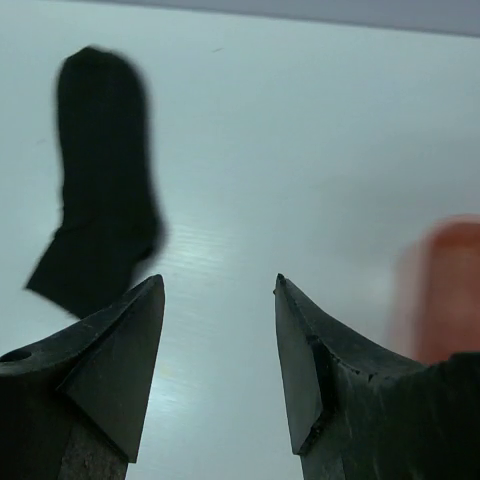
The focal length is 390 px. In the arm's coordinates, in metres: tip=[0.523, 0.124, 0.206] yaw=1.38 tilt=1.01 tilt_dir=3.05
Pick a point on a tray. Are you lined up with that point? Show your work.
Tray: at (469, 295)
Where the gripper would land, going straight down: (263, 287)
Offset right in the picture ~ 0.161 m
Offset up in the picture ~ -0.007 m
Picture right, in the arm's axes = (cos(yaw), sin(yaw)) = (cos(1.38), sin(1.38)) = (0.190, 0.982)
Picture up, in the arm's axes = (-sin(yaw), cos(yaw)) = (-0.982, 0.190)
Move = offset right * picture right + offset up * picture up = 0.161 * (0.190, 0.982) + (-0.007) * (-0.982, 0.190) = (0.037, 0.157) m
New position = tip + move = (0.523, 0.124) + (0.037, 0.157) = (0.560, 0.281) m
Length of the move = sqrt(0.037**2 + 0.157**2) = 0.161 m
Lined up (within 0.02 m)? 0.161 >= 0.02, so no
